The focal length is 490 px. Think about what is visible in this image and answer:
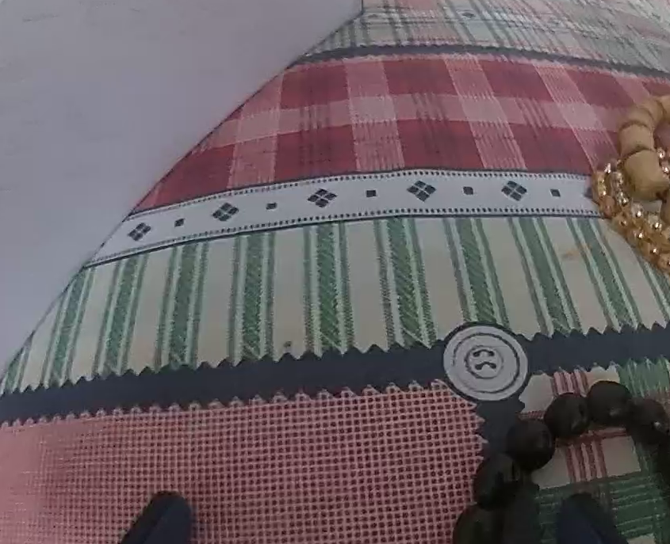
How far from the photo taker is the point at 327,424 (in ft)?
0.39

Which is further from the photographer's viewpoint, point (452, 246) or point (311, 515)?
point (452, 246)

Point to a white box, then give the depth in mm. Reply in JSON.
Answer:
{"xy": [20, 198], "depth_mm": 126}

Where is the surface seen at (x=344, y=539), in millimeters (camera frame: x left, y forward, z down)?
(-1, 100, 61)

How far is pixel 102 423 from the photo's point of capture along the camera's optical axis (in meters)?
0.12

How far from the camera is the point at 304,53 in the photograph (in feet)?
0.75

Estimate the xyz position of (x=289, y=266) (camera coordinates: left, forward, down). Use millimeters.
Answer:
(14, 148, -2)

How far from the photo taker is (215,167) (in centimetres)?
18.0

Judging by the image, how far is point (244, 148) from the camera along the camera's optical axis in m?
0.18

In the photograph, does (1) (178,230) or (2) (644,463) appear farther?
(1) (178,230)

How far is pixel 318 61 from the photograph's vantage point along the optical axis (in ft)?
0.73

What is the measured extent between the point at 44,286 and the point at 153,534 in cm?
10.1

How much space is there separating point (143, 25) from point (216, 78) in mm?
46

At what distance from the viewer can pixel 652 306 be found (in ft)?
0.43

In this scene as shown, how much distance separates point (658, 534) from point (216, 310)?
0.14 metres

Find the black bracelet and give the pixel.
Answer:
[479, 531]

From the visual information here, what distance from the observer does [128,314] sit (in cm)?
14.3

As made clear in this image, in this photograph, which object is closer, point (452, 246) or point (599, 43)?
point (452, 246)

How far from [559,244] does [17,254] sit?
17.3cm
